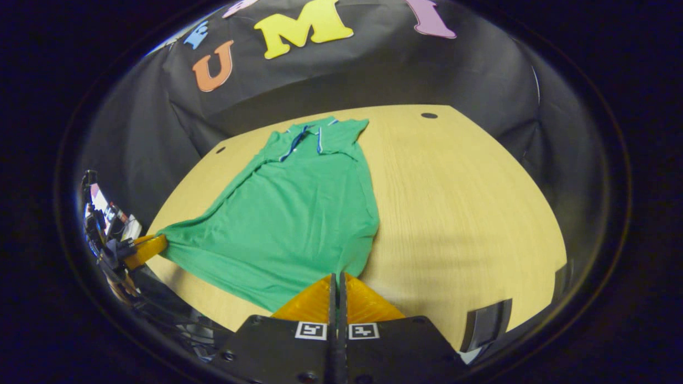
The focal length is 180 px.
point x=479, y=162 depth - 27 centimetres
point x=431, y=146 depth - 34 centimetres
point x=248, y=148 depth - 54 centimetres
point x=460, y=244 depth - 18 centimetres
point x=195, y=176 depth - 52 centimetres
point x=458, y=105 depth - 50 centimetres
